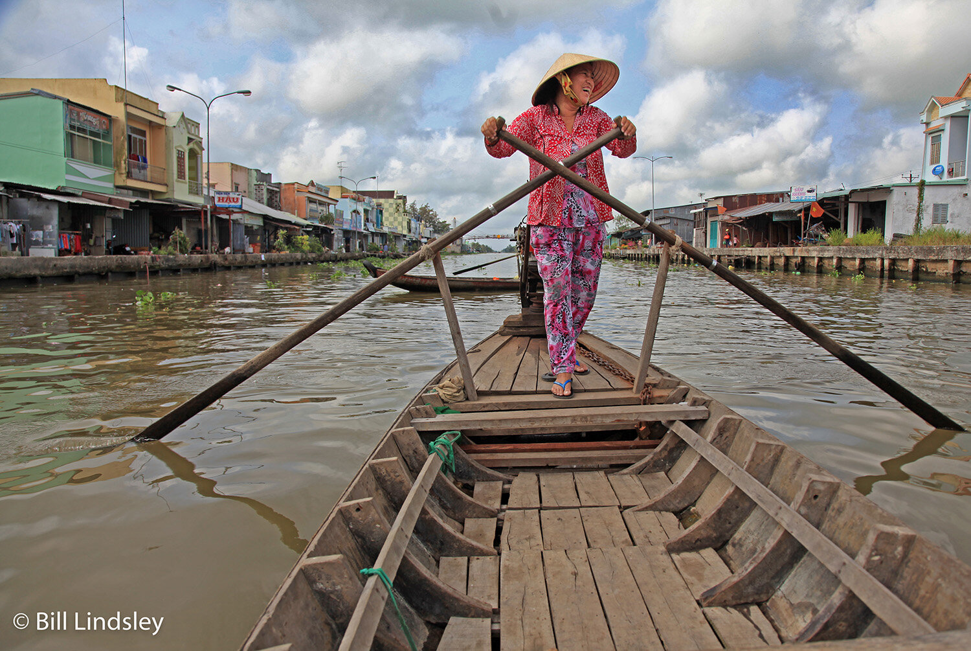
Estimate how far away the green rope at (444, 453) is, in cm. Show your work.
Opposite edges: (445, 431), (445, 473)
True size ≈ 18.8 cm
Size in the image = 473 - 431 = 42 px
Focal length ≈ 580 px
Distance = focal length × true size / size in the image = 580 × 18.8 / 42 = 259.6 cm
